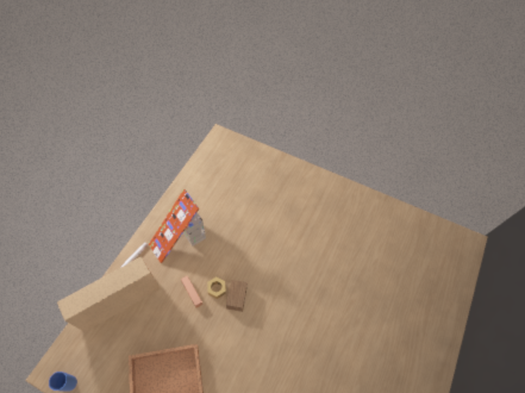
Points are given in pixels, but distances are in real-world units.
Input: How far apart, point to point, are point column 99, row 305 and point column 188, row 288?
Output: around 18.3 centimeters
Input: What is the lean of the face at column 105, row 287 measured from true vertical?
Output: around 90°
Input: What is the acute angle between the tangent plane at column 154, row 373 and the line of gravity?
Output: around 90°
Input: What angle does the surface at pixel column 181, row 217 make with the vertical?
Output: around 41°
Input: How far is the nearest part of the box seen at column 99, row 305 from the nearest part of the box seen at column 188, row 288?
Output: around 5.0 centimeters
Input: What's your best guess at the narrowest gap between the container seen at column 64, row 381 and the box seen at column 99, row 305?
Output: around 8.4 centimeters
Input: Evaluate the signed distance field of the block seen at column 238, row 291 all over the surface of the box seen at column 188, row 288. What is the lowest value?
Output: around 5.2 centimeters
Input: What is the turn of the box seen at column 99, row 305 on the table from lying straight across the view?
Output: around 34°
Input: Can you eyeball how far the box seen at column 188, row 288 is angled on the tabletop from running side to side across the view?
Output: around 58°
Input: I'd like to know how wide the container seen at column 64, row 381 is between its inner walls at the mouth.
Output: around 3.1 centimeters
